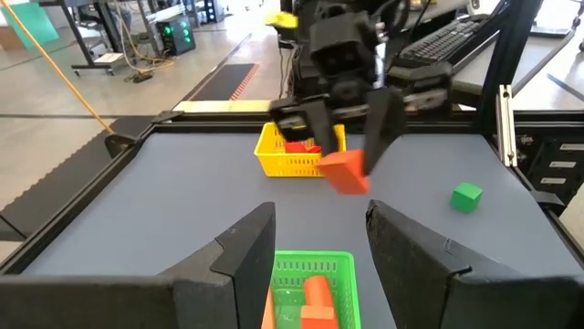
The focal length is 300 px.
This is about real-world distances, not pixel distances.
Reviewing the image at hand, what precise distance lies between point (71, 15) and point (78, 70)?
752mm

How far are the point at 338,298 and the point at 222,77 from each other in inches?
133.34

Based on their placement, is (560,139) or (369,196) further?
(560,139)

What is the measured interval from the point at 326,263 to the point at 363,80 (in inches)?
7.88

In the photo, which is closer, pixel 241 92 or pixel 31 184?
pixel 31 184

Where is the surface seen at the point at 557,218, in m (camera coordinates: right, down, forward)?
(0.376, 0.074, 0.418)

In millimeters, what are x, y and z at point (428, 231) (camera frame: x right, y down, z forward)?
(36, 17, 78)

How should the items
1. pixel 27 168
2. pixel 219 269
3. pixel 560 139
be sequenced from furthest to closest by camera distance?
1. pixel 27 168
2. pixel 560 139
3. pixel 219 269

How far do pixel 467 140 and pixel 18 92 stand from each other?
4.646 metres

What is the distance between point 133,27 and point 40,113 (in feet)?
5.481

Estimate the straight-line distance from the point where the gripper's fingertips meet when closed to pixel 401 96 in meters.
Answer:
0.210

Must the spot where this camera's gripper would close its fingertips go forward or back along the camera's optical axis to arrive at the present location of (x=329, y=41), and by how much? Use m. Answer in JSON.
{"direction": "forward", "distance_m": 0.159}

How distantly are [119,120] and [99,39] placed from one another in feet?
6.427

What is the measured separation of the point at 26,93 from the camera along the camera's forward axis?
133.36 inches

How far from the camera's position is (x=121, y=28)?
3.700m

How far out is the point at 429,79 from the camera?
10.42 inches

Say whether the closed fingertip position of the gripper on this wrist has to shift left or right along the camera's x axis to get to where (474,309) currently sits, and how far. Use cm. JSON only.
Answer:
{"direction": "right", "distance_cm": 2.2}

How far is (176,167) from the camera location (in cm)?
57.7

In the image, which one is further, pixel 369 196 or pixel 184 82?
pixel 184 82

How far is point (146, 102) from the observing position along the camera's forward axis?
2.962 m

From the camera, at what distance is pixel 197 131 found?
2.254 feet

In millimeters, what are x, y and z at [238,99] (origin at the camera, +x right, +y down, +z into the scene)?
(-538, -658, 2852)

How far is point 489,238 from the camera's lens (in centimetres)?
39.5

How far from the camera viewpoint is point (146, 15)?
3.744 m

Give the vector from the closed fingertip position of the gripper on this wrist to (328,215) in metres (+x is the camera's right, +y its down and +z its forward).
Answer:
(0.043, 0.054, 0.343)

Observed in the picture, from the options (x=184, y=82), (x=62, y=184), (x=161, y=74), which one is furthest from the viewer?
(x=161, y=74)

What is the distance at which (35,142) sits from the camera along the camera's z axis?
2.449 m
